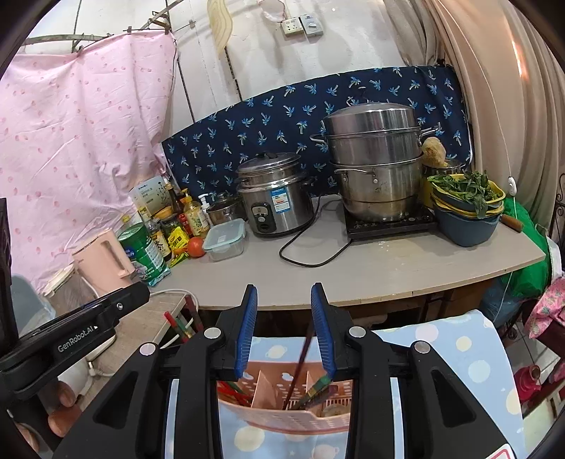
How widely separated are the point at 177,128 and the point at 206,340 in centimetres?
124.2

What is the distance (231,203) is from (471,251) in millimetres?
890

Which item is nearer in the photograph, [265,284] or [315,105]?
[265,284]

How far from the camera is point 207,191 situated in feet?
3.52

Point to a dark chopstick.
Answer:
(302, 357)

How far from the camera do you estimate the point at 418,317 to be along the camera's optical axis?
61.9cm

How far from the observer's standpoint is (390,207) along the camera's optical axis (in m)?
0.54

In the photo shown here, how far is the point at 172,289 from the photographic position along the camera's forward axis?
630mm

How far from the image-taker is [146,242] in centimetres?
63.6

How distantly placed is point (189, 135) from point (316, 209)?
0.70 meters

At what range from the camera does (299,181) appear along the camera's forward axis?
0.69m

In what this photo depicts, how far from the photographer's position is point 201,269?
2.270 feet

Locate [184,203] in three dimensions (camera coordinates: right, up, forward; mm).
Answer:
(-439, 148, 885)

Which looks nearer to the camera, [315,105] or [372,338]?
[372,338]

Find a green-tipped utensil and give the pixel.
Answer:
(318, 385)

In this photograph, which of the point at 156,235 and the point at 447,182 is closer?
the point at 447,182

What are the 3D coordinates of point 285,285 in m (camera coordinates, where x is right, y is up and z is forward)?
(0.003, -0.119, 0.526)

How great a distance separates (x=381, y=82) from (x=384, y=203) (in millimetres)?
547

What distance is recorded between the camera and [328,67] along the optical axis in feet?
2.44
